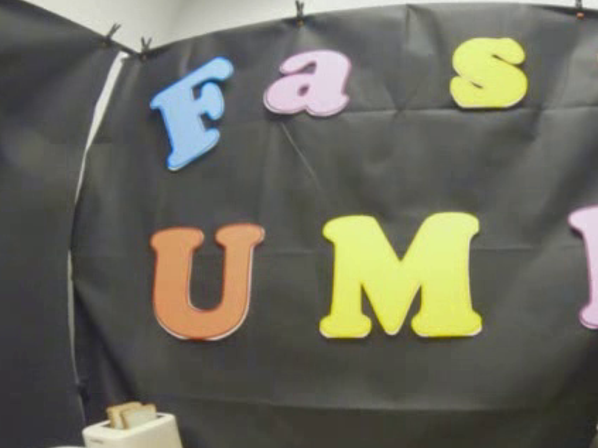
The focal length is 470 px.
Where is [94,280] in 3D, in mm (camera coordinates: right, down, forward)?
(-587, 138, 1167)

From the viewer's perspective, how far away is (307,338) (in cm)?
98.0

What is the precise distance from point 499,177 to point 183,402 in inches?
37.21

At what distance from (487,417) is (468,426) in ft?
0.145

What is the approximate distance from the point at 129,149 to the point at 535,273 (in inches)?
45.11

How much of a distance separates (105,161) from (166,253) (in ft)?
1.348

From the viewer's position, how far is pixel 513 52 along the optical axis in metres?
1.016

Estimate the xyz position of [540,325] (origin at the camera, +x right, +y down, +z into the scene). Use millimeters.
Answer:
(483, 230, 799)

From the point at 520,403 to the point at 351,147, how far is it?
0.764 meters

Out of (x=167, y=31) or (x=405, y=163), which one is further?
(x=167, y=31)

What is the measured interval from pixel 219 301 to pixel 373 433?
0.482 m

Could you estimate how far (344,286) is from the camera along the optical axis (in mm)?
993

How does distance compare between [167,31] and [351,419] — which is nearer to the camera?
[351,419]

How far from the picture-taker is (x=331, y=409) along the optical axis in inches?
35.94

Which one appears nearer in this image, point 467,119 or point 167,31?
point 467,119

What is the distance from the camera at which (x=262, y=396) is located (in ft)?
3.165

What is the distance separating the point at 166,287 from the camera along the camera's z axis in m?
1.087

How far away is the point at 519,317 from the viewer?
823 mm

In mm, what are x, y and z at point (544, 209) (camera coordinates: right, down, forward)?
(518, -48, 870)

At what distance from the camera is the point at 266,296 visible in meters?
1.017

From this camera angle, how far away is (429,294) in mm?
918
